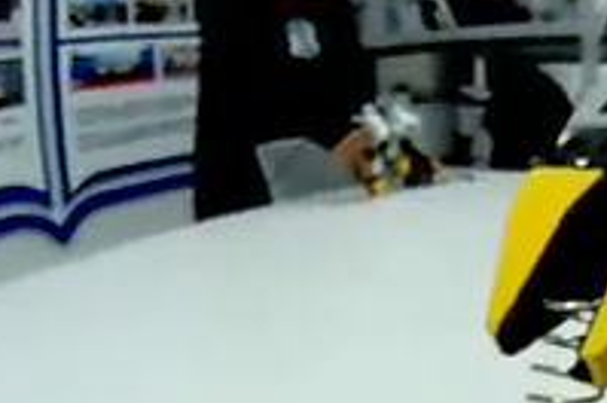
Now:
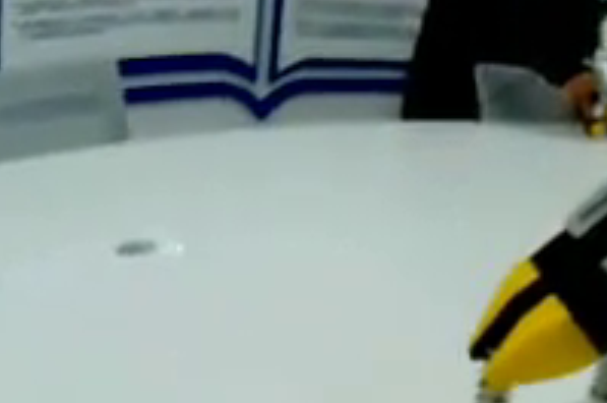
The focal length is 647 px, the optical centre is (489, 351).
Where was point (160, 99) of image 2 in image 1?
out of view
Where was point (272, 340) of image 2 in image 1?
out of view
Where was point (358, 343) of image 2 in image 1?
out of view
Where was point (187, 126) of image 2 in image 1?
out of view
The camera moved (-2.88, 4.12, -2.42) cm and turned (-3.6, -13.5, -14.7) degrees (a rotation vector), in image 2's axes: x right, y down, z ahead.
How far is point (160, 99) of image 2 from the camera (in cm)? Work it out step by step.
Match in image 1: out of view, so can't triangulate
Depth ≈ 190.8 cm
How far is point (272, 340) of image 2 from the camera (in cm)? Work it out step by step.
Match in image 1: out of view, so can't triangulate
Depth ≈ 38.9 cm
